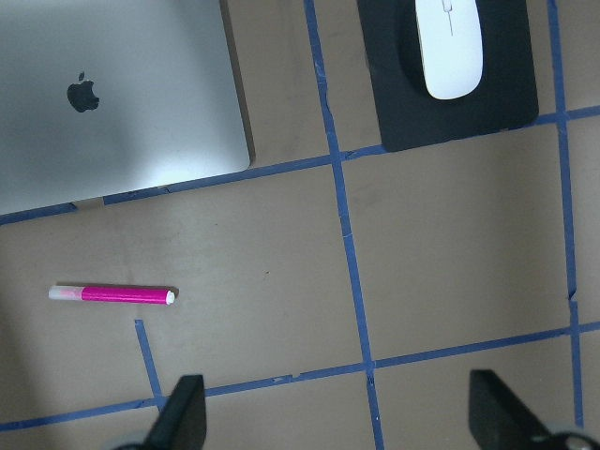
Operator: Before approaching the mouse near column 448, row 27, how far must I move horizontally and vertically to be lined up (cm)? Number only. Count right and down as positive.
Robot: [+12.7, -22.3]
Operator: Along the gripper's pointing direction, would the mouse near column 448, row 27 lie beyond a 60 centimetres advance? Yes or no?
Robot: no
